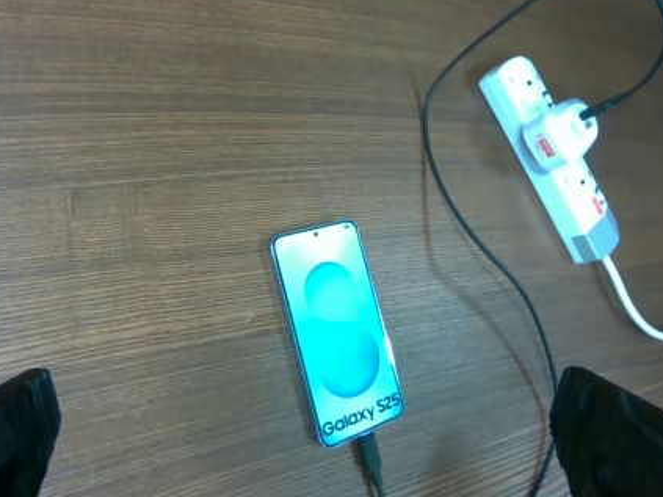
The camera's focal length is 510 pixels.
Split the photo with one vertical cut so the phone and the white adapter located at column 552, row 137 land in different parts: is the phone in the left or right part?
Left
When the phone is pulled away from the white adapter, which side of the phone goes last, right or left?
Right
